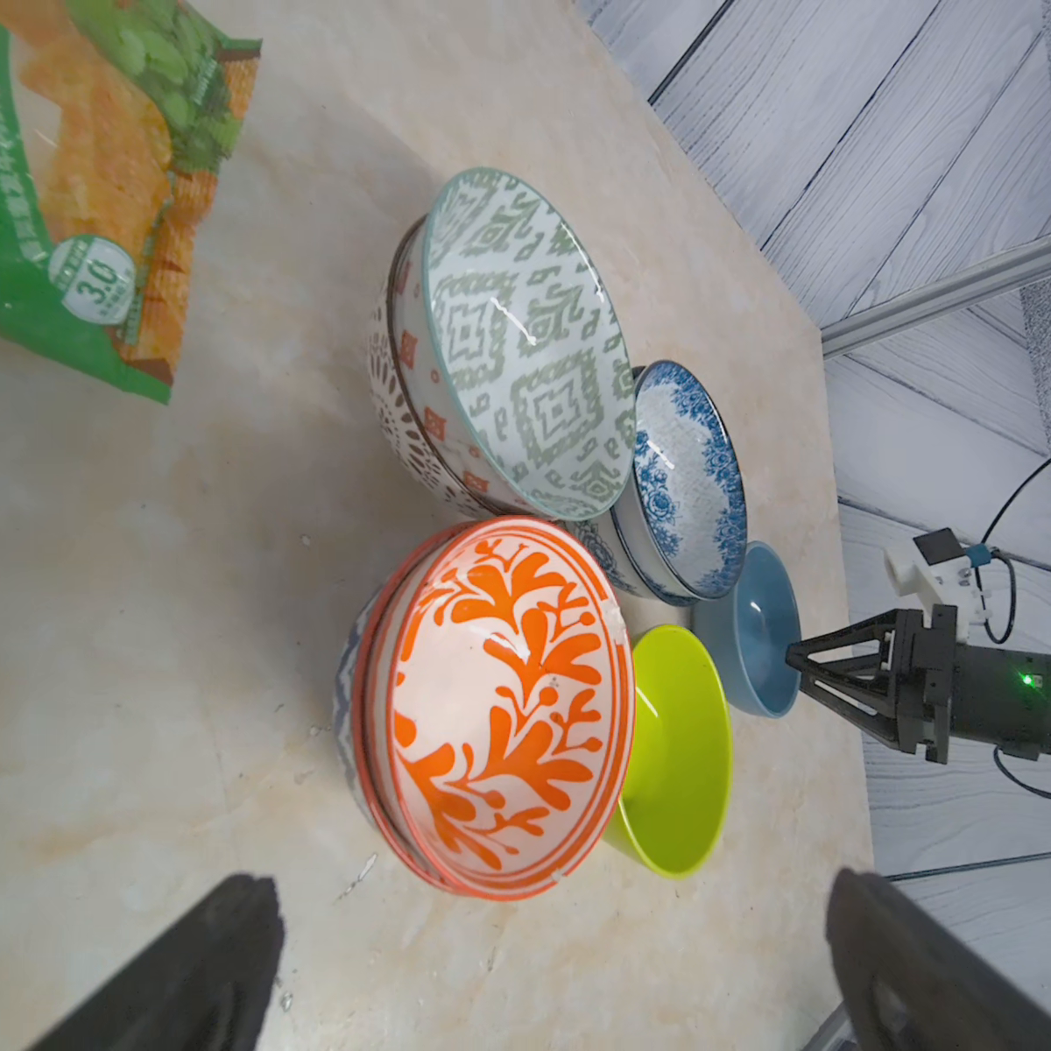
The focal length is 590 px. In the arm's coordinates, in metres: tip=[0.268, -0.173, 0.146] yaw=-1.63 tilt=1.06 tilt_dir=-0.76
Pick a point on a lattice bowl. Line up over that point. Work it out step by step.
Lattice bowl: pixel (391, 388)
Where the gripper would land: (204, 806)
Error right in the image ≈ 0.022 m
Error up in the image ≈ 0.123 m
Image right, in the arm's axes = (cos(yaw), sin(yaw)) = (cos(-1.63), sin(-1.63)) = (-0.059, -0.998)
Image up, in the arm's axes = (-sin(yaw), cos(yaw)) = (0.998, -0.059)
Move = error right × image right + error up × image up = 0.022 × (-0.059, -0.998) + 0.123 × (0.998, -0.059) = (0.121, -0.029) m
New position = tip + move = (0.268, -0.173) + (0.121, -0.029) = (0.389, -0.202) m
Length of the move = √(0.121² + (-0.029)²) = 0.124 m
Lined up before the move (within 0.02 m)? 0.124 ≥ 0.02, so no
